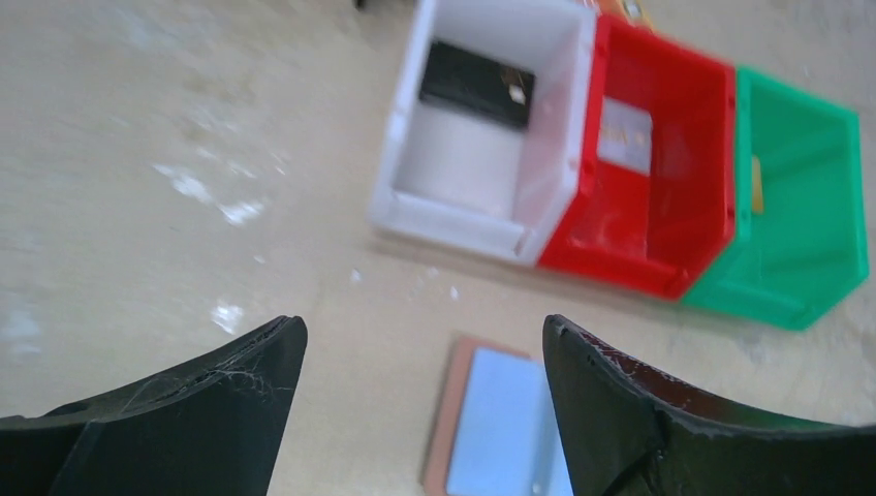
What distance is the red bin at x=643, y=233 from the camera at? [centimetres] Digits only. 37.1
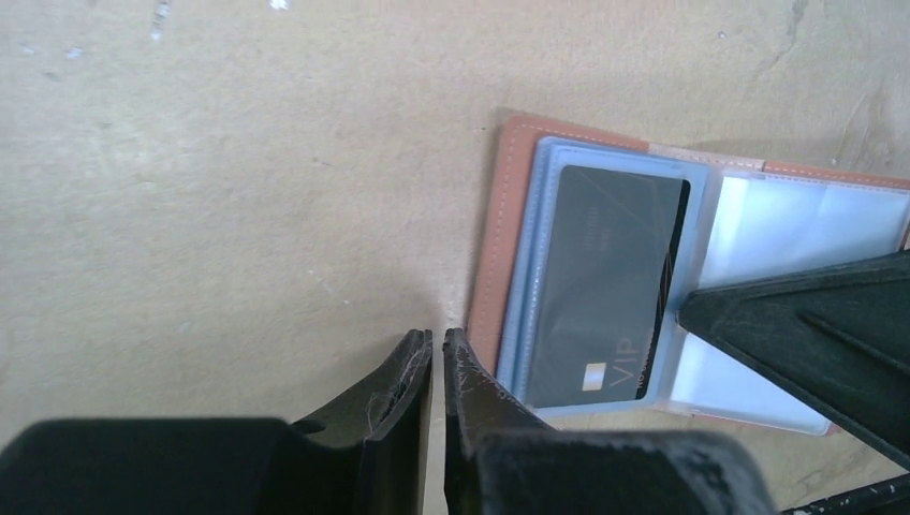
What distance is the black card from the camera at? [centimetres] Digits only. 15.6
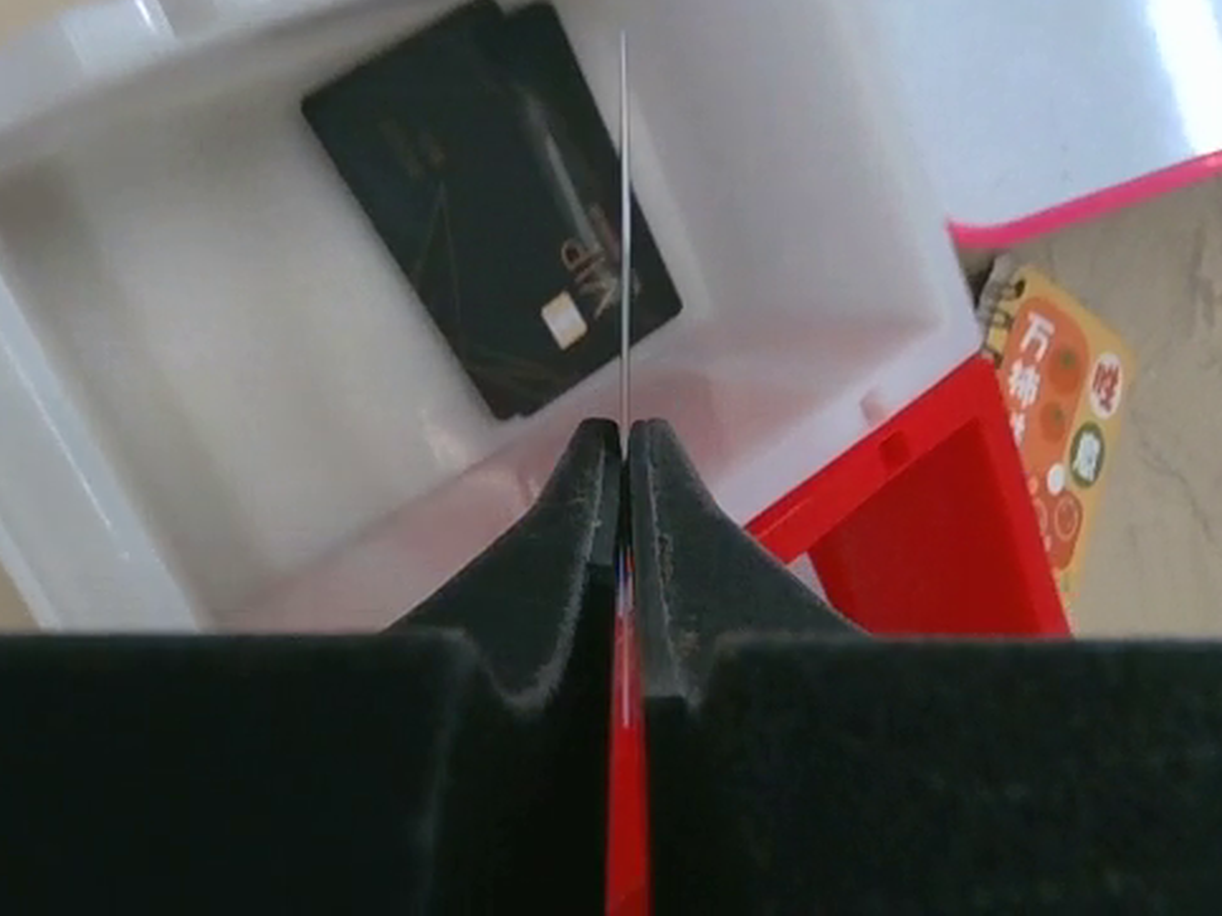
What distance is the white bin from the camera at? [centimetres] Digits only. 22.9
